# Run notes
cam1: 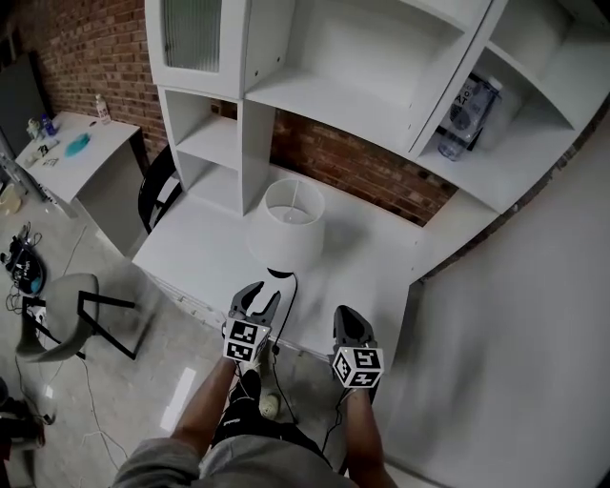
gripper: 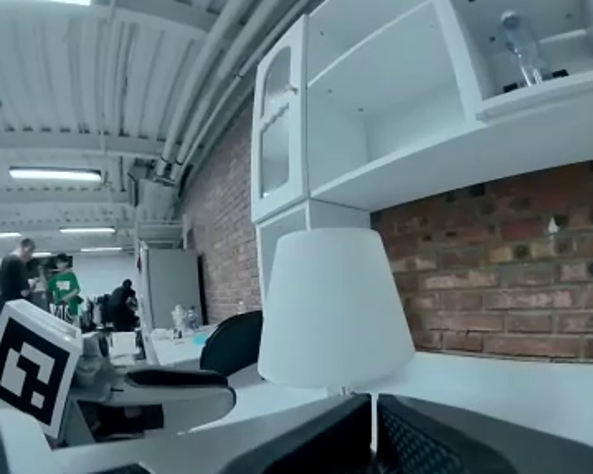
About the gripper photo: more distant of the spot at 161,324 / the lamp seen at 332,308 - The spot at 161,324.
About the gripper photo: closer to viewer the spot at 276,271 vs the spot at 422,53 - The spot at 276,271.
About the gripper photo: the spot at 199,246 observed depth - 2.833 metres.
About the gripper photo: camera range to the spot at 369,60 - 0.539 metres.
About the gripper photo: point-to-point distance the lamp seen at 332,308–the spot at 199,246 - 2.808 metres.
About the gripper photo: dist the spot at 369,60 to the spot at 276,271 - 0.555 metres.
